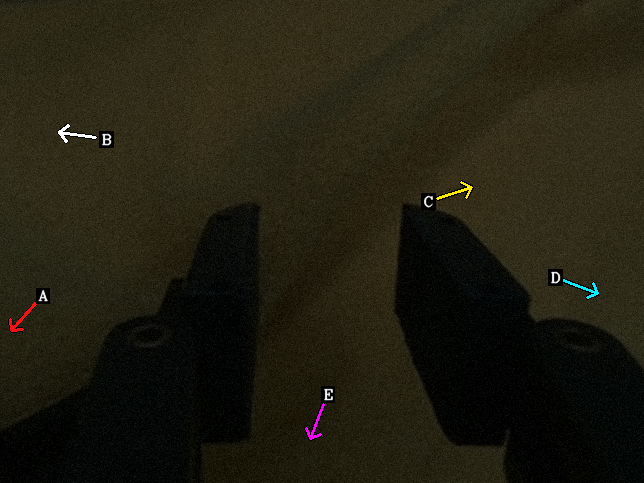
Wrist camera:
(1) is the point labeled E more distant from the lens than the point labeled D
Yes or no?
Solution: No
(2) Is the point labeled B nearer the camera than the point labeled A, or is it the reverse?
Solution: point labeled A
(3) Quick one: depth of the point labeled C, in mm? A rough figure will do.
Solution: 188
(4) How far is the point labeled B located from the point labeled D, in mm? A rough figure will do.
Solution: 171
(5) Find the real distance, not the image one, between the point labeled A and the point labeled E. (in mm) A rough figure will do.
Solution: 76
